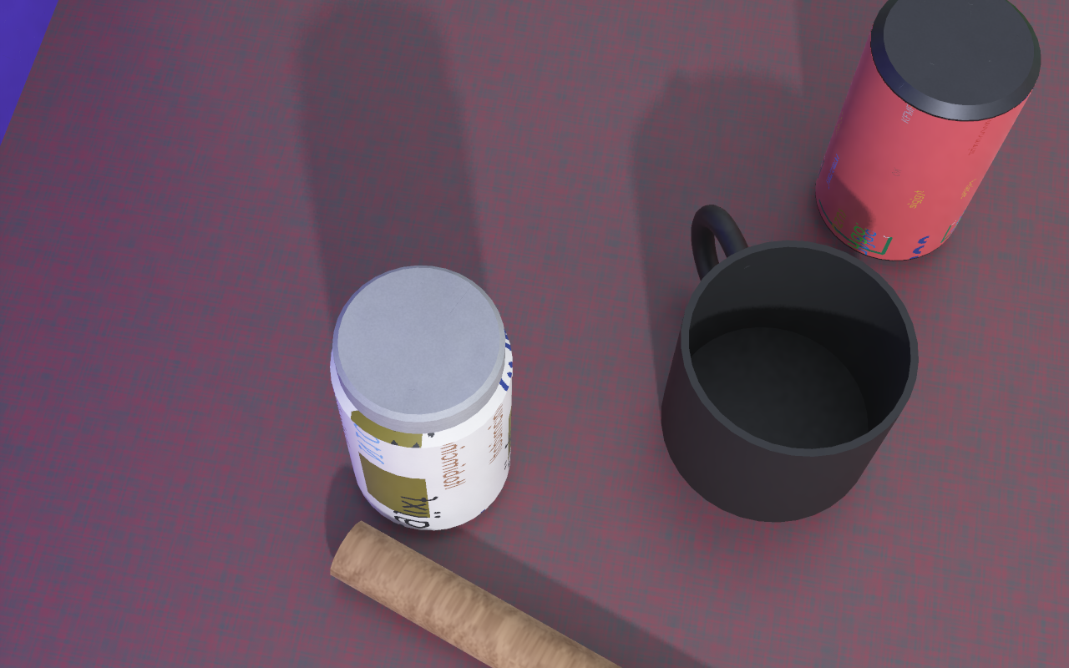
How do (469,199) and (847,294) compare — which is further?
(469,199)

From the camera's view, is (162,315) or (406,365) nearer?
(406,365)

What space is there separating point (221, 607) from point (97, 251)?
0.574 ft

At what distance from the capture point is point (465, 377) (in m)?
0.52

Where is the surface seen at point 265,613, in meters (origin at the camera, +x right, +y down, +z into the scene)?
(-0.108, 0.112, 0.608)

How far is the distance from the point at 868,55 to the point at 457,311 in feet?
0.64

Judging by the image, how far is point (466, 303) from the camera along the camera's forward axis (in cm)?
53.5

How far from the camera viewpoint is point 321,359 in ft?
2.15

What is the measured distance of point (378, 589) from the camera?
59.2 cm

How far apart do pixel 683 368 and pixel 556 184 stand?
152mm

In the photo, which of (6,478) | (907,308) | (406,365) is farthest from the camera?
(907,308)

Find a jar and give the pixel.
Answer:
(424,395)

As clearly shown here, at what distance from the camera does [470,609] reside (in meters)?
0.58

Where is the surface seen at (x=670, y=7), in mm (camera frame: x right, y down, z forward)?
(66, -159, 739)

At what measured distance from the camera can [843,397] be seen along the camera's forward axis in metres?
0.65

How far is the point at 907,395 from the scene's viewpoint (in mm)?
570

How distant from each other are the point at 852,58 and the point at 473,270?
214 millimetres

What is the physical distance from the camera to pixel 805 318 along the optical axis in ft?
2.12
